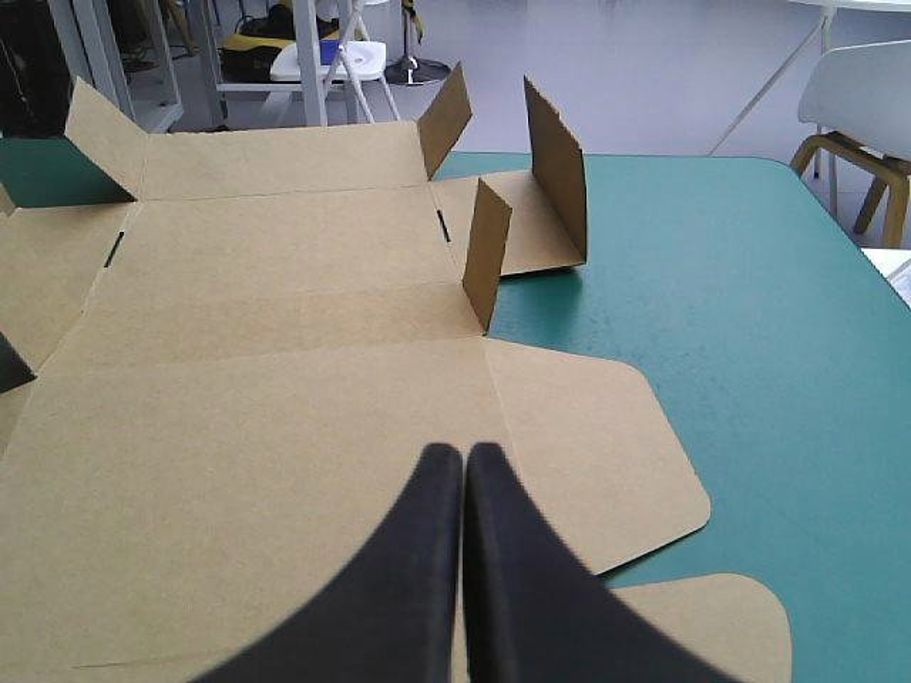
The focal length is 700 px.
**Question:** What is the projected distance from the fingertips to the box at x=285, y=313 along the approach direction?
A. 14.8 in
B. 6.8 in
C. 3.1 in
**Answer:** A.

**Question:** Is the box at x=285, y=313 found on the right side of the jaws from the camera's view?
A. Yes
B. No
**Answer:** B.

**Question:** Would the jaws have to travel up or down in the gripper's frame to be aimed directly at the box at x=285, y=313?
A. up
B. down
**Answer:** B.

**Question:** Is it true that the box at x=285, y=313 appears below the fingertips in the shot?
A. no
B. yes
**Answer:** A.

